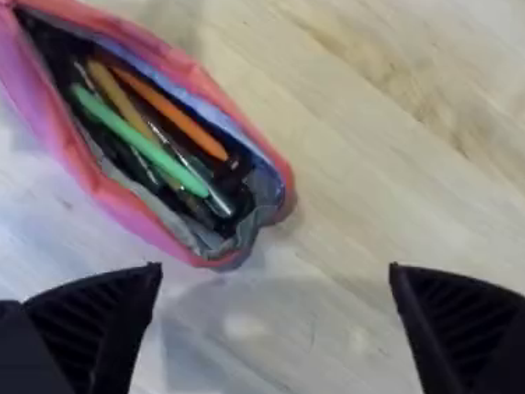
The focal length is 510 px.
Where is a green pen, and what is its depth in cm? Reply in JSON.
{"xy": [94, 106], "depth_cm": 32.9}
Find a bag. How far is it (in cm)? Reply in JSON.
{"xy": [35, 17], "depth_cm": 29.3}
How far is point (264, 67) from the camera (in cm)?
38.7
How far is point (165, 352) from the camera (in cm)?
37.0
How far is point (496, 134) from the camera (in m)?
0.40
